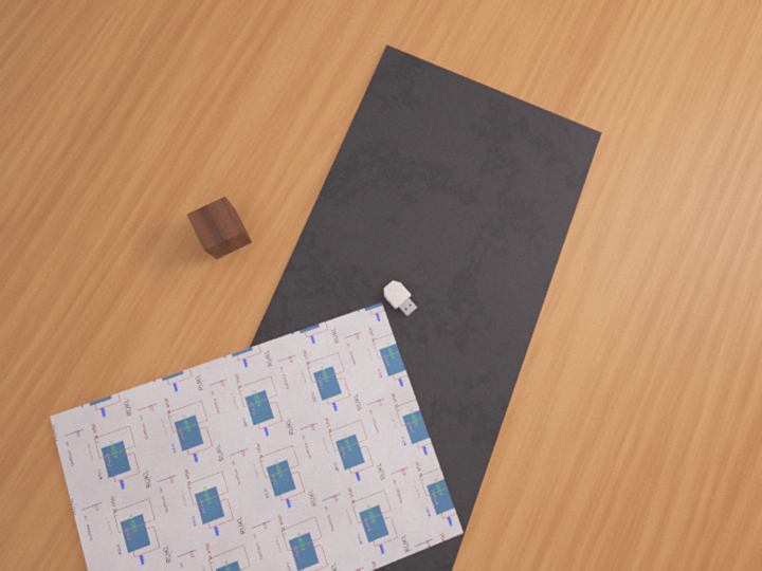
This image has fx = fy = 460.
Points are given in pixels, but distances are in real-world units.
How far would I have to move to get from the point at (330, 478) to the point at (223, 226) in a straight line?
~9.2 inches

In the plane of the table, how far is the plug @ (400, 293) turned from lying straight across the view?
~49°

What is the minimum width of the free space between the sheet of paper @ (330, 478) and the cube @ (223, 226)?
~3.4 inches

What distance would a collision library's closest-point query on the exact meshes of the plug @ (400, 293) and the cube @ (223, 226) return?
~5.1 inches

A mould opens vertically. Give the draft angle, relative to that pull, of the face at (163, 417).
~90°

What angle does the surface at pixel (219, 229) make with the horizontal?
~0°

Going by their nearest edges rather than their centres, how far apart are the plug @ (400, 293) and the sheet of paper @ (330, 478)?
~0.2 inches

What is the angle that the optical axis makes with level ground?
~80°

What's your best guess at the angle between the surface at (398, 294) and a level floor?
~0°

